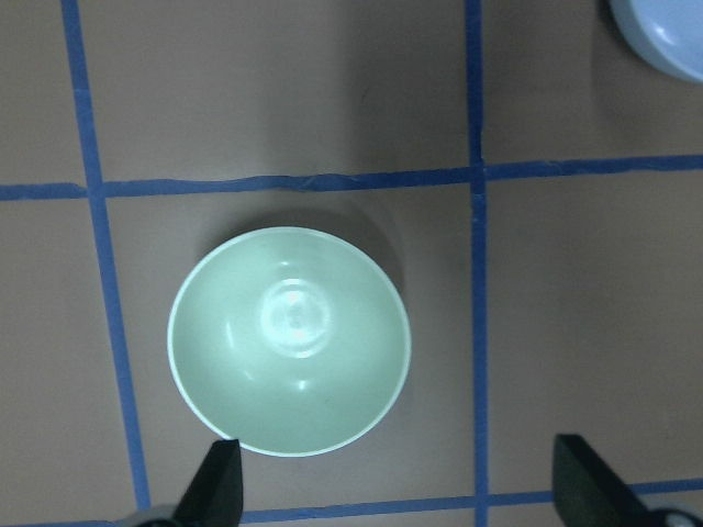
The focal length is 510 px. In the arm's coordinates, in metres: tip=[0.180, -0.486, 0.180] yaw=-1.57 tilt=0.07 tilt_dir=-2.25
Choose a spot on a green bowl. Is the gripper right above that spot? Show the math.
Green bowl: pixel (289, 328)
Spot straight below the gripper: (361, 315)
Error right in the picture ≈ -0.047 m
Error up in the picture ≈ -0.011 m
Picture right, in the arm's axes = (cos(yaw), sin(yaw)) = (cos(-1.57), sin(-1.57)) = (0.001, -1.000)
Picture up, in the arm's axes = (-sin(yaw), cos(yaw)) = (1.000, 0.001)
Move = error right × picture right + error up × picture up = -0.047 × (0.001, -1.000) + (-0.011) × (1.000, 0.001) = (-0.011, 0.047) m
New position = tip + move = (0.180, -0.486) + (-0.011, 0.047) = (0.169, -0.439) m
Distance to move = √((-0.011)² + 0.047²) = 0.048 m
Lined up (within 0.02 m)? 0.048 ≥ 0.02, so no
